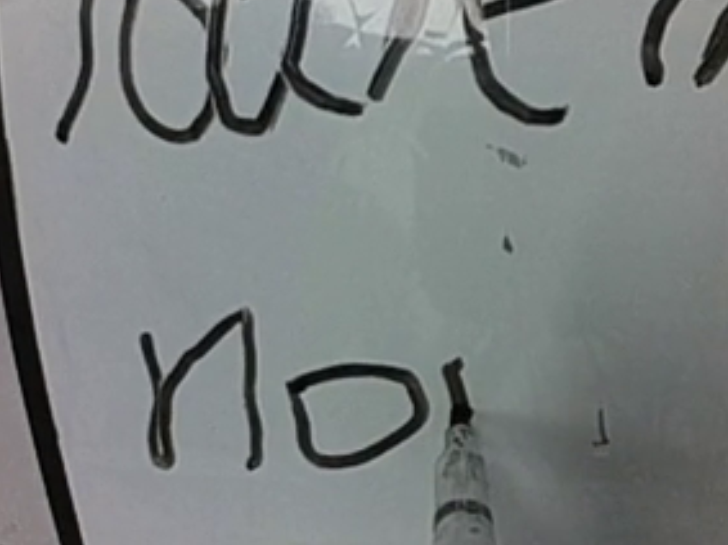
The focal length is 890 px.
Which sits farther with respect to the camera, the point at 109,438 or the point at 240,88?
the point at 109,438

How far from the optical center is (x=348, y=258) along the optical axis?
5.55 inches

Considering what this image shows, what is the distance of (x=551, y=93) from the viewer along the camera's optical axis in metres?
0.124

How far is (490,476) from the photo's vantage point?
0.486ft

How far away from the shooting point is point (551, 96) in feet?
0.408

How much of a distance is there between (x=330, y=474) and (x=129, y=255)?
52 millimetres

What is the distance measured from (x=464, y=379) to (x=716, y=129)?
0.186ft

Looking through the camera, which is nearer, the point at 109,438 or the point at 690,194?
the point at 690,194

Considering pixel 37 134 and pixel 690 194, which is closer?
pixel 690 194

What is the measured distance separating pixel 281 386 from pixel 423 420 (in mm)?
25

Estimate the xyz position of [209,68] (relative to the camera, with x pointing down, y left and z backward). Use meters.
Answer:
(-0.032, 0.025, -0.136)

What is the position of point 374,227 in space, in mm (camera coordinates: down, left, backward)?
(-7, -2, -138)

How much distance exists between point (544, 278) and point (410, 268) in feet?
0.069

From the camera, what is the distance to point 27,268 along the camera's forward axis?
15.7 cm

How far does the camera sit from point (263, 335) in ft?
0.490

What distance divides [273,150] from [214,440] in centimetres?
5.6

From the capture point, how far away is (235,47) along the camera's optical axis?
0.438 ft

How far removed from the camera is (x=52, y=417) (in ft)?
0.549

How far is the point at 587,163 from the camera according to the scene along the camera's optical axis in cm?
12.6

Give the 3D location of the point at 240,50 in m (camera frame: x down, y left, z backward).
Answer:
(-0.034, 0.019, -0.133)

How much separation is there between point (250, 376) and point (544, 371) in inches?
1.99
